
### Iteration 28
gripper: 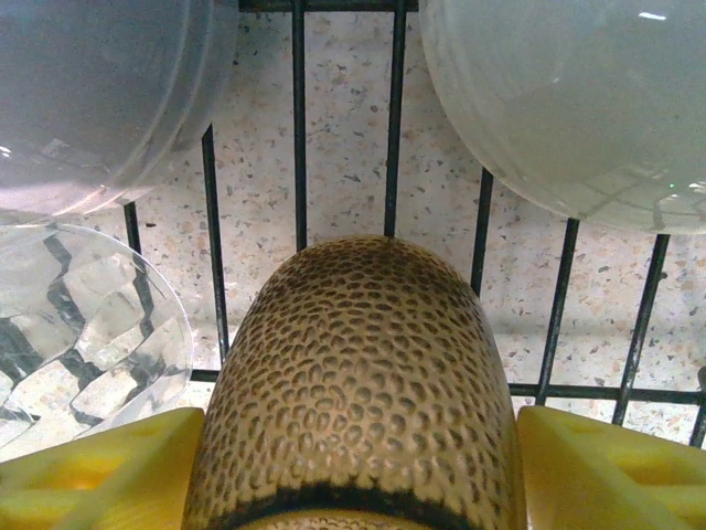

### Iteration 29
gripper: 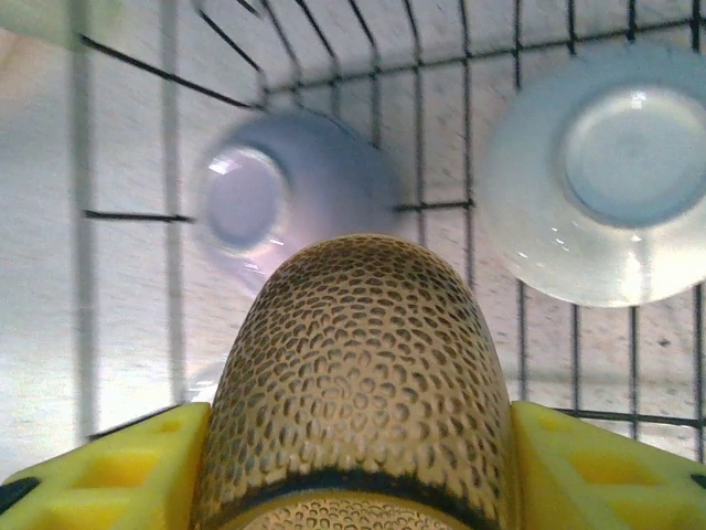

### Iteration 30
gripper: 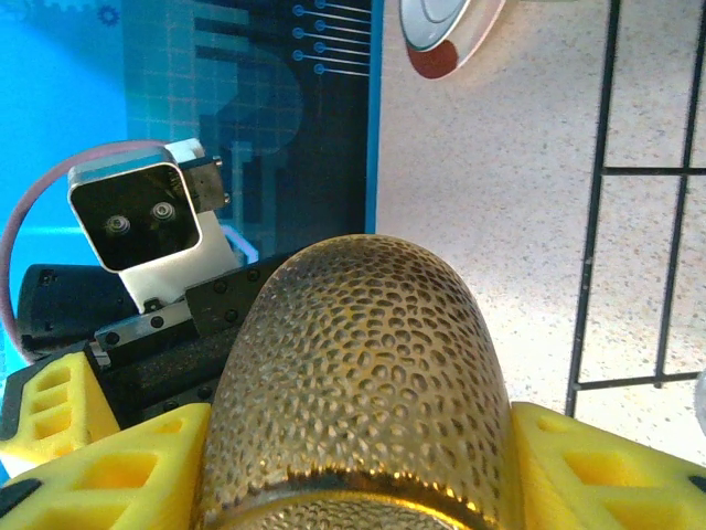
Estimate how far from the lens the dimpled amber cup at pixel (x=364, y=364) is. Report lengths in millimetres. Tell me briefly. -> Maybe 74mm.
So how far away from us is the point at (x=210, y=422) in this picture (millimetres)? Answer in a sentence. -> Its depth is about 81mm.
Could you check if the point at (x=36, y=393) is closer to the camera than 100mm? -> no
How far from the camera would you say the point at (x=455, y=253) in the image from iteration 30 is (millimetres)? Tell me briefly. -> About 533mm from the camera.
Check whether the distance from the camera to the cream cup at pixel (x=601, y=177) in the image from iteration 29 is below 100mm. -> no
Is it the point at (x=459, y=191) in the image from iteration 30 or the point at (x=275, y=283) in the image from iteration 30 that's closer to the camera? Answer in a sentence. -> The point at (x=275, y=283) in the image from iteration 30 is the nearer one.
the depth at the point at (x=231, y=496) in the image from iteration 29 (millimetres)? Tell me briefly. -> Roughly 65mm.
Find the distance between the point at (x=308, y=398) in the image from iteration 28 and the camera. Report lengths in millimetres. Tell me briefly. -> 71mm, roughly.
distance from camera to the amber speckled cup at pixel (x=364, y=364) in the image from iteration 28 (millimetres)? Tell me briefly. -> About 74mm.
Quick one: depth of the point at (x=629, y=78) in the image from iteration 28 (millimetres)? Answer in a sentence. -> I'd estimate 65mm.
